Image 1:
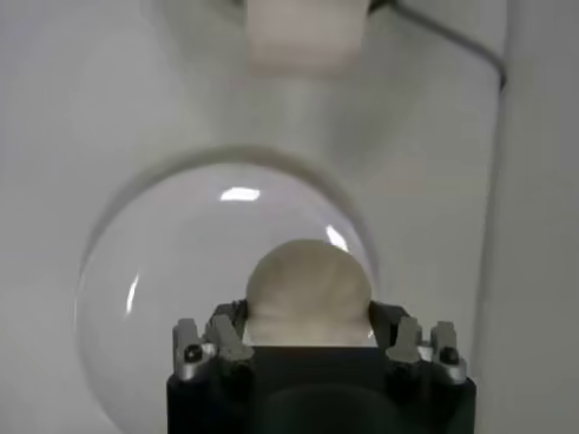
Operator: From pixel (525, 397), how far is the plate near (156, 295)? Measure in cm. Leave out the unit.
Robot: 43
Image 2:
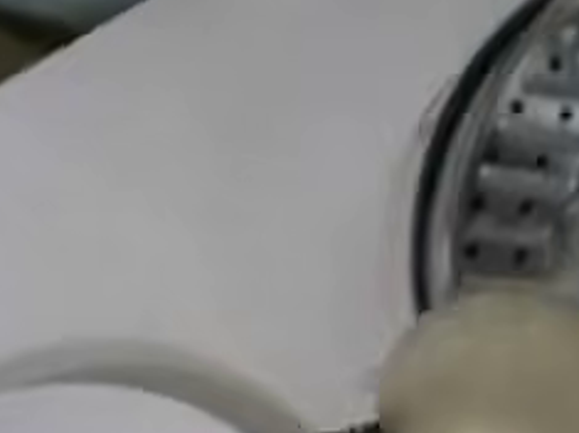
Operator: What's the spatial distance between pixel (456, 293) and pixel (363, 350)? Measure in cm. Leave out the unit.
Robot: 16
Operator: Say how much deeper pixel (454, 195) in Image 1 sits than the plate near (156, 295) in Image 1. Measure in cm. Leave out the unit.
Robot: 7
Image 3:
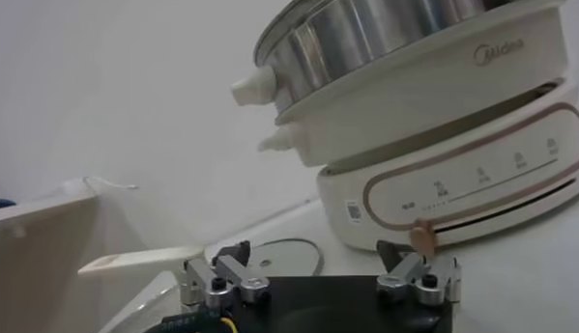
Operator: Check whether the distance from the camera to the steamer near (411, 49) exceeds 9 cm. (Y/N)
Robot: Y
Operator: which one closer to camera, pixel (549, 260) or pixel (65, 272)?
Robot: pixel (549, 260)
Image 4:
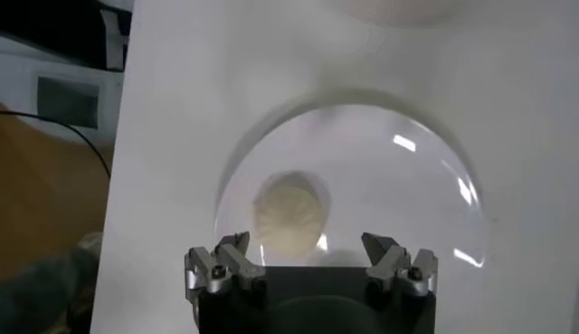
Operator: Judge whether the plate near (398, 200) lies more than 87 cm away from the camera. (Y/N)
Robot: N
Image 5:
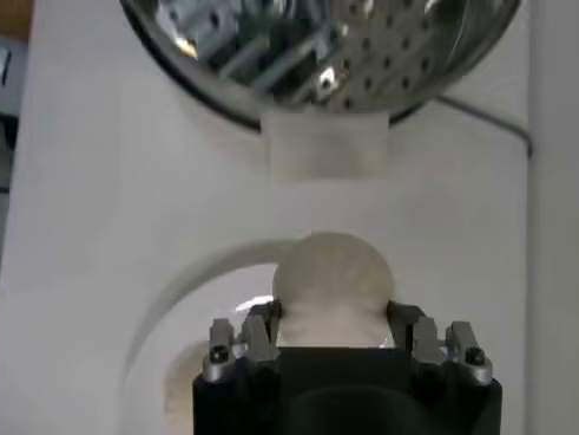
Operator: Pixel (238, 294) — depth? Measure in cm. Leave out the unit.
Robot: 41
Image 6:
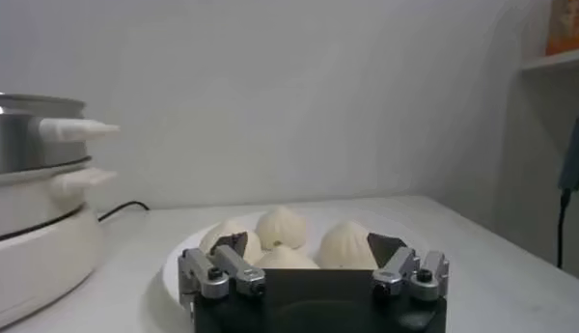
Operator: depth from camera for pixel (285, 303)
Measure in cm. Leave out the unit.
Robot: 14
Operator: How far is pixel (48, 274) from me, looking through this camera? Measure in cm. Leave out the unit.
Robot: 34
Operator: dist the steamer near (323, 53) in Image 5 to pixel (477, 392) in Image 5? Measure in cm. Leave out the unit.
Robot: 26
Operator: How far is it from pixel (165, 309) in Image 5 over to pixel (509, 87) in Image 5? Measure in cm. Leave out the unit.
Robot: 50
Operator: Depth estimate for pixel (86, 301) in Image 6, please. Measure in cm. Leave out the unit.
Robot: 37
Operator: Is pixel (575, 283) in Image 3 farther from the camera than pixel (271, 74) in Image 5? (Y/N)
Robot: N
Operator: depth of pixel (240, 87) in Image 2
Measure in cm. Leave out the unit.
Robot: 52
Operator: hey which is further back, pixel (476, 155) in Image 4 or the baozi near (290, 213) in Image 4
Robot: pixel (476, 155) in Image 4
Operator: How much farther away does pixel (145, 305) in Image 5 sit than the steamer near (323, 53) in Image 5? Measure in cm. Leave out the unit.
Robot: 11
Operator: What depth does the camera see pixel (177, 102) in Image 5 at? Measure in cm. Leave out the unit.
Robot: 44
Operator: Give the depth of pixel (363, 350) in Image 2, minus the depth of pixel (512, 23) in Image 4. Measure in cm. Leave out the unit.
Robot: 16
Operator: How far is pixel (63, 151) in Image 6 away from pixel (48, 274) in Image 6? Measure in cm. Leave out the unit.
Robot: 13
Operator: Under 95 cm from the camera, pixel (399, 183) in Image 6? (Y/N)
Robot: Y
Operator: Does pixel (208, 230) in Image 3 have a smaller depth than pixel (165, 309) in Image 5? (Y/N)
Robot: N
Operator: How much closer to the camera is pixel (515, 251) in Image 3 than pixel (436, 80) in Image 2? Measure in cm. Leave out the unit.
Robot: 32
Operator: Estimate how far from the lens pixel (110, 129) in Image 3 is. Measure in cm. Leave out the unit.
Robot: 72
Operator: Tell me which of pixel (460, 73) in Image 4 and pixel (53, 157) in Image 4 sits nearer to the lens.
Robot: pixel (460, 73) in Image 4
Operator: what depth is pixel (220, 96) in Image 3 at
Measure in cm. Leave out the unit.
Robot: 69
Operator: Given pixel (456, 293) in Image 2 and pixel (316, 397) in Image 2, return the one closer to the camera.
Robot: pixel (456, 293) in Image 2
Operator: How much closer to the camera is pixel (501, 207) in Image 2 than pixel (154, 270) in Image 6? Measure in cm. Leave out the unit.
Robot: 6
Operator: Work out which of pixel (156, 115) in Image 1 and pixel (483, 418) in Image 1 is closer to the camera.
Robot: pixel (156, 115) in Image 1
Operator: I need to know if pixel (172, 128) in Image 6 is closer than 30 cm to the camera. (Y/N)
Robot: N
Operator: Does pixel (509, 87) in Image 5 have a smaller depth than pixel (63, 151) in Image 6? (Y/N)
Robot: N
